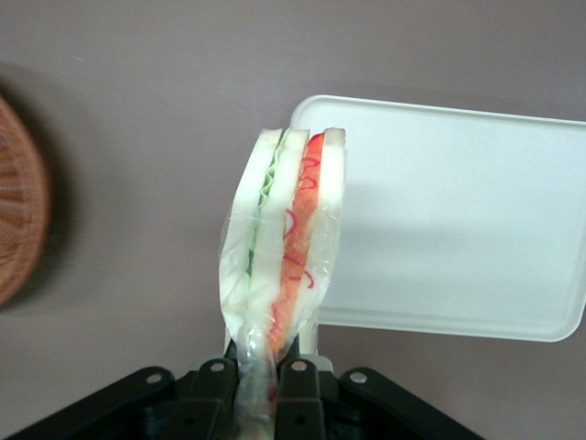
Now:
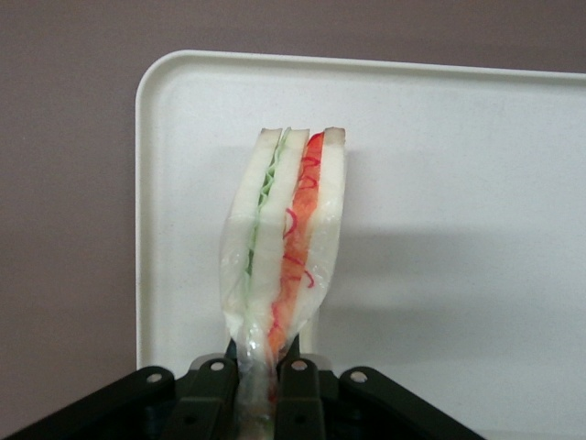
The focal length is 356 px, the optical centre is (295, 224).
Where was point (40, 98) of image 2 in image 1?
[231, 115]
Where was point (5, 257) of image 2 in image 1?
[201, 208]
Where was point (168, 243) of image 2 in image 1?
hidden
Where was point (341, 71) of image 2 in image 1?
[406, 107]
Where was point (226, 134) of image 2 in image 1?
hidden
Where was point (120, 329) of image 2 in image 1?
hidden
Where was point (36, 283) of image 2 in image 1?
[217, 224]
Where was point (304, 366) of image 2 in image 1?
on the gripper
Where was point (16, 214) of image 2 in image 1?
[210, 183]
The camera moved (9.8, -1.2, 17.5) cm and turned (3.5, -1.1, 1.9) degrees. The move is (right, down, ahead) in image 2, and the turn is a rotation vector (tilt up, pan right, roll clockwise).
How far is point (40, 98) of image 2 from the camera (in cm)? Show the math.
Match in image 1: (231, 115)
Lens distortion: small
With the camera's turn undone = (231, 115) rotated by (-3.5, 1.1, -1.9) degrees = (236, 141)
Disparity in x = 236 - 40 = 196 px
Pixels from centre = 236 - 295 = -59 px
Depth = (focal length * move right - pixels from centre * move ahead) / disparity = (356 * 9.8 - (-59) * 17.5) / 196 = (3488.8 - (-1032.5)) / 196 = 4521.3 / 196 = 23.1 cm
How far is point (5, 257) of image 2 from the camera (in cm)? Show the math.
Match in image 1: (201, 208)
Lens distortion: small
With the camera's turn undone = (201, 208) rotated by (-3.5, 1.1, -1.9) degrees = (208, 233)
Disparity in x = 208 - 5 = 203 px
Pixels from centre = 208 - 295 = -87 px
Depth = (focal length * move right - pixels from centre * move ahead) / disparity = (356 * 9.8 - (-87) * 17.5) / 203 = (3488.8 - (-1522.5)) / 203 = 5011.3 / 203 = 24.7 cm
